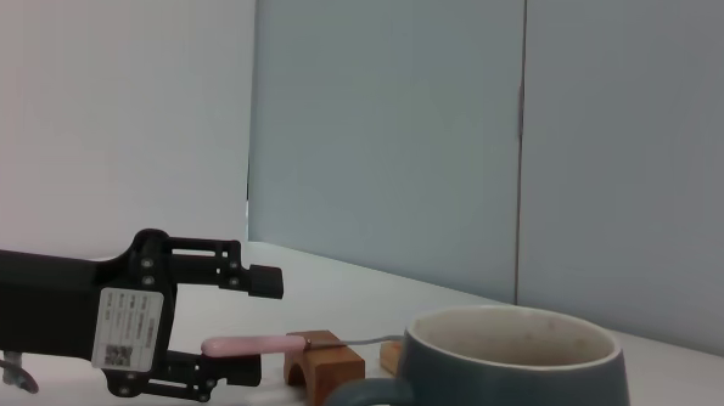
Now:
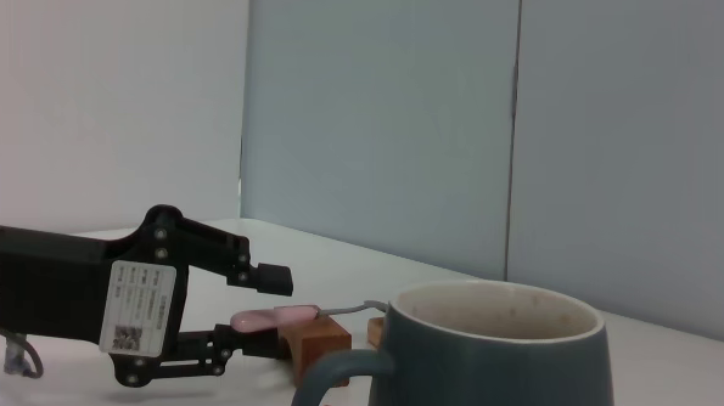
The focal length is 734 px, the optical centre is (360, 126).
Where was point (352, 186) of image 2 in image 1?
[360, 208]
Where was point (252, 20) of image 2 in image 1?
[259, 43]
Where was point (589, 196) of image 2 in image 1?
[599, 216]
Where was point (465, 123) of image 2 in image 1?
[473, 144]
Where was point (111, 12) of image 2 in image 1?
[120, 39]
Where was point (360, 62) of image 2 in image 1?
[367, 84]
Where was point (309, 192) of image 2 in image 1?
[318, 215]
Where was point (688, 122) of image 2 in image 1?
[696, 141]
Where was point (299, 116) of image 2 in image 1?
[307, 138]
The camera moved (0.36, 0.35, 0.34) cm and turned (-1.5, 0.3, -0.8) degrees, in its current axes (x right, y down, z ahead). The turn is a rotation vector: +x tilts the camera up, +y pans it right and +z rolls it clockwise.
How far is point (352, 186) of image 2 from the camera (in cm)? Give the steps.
Match in image 1: (360, 208)
Lens distortion: small
Without the rotation = (360, 208) rotated by (1.5, -0.3, 0.8) degrees = (355, 189)
Disparity in x = 355 - 352 = 3 px, too small to triangulate
Estimated depth ≈ 82.0 cm
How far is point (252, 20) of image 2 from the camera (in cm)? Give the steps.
Match in image 1: (259, 43)
Lens distortion: small
Without the rotation = (259, 43) rotated by (1.5, -0.3, 0.8) degrees = (256, 22)
Disparity in x = 256 - 252 = 4 px, too small to triangulate
Estimated depth ≈ 93.9 cm
